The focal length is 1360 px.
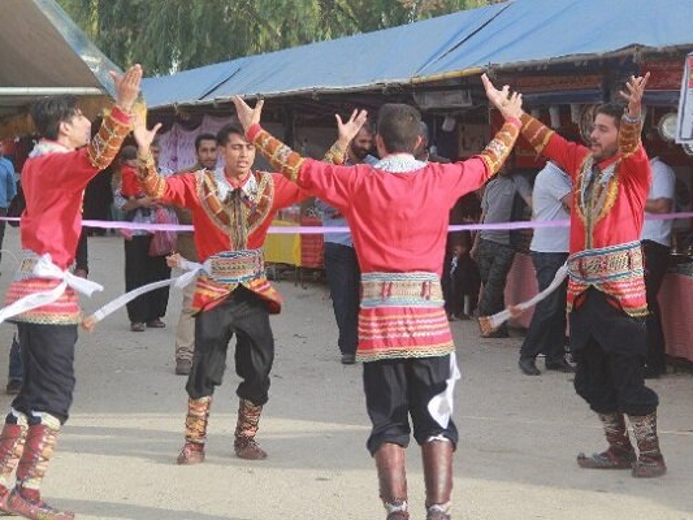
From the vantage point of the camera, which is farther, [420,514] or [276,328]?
[276,328]

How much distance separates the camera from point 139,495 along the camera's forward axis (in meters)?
6.23

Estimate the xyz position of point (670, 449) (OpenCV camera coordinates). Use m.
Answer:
(1.72, 1.00, 7.26)

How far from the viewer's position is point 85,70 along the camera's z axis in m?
8.56

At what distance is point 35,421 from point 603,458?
111 inches

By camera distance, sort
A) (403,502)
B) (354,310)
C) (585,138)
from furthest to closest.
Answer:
(354,310) → (585,138) → (403,502)

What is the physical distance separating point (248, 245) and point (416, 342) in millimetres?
1709

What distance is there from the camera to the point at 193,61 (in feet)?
88.6

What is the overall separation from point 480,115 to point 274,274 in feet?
13.5

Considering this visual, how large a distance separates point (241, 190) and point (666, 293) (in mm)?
4304

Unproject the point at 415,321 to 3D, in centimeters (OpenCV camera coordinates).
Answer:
(27, 24, 529)

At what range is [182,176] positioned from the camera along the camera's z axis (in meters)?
6.70

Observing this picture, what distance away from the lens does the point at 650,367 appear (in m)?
9.63

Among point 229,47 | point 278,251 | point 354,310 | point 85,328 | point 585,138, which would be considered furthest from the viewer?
point 229,47

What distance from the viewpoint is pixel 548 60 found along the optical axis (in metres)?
9.56

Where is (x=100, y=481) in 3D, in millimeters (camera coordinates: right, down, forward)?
(-1178, 1063, 6524)

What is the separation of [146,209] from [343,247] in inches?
90.0

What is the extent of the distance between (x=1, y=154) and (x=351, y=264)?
747 cm

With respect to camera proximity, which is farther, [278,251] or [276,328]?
[278,251]

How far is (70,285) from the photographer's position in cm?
591

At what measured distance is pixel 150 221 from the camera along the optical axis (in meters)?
11.8

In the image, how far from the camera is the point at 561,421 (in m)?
8.07
